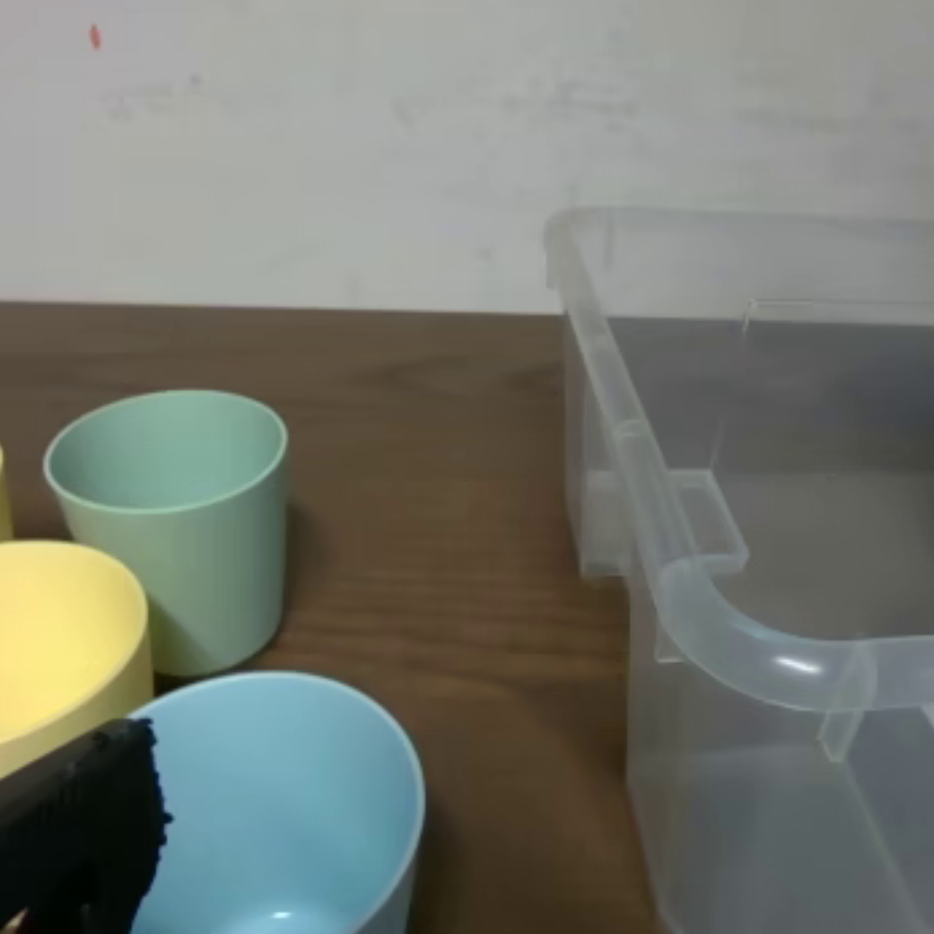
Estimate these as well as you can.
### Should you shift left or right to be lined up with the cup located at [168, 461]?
left

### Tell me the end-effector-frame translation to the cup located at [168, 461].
left by 14.6 cm, down by 7.4 cm and forward by 21.9 cm

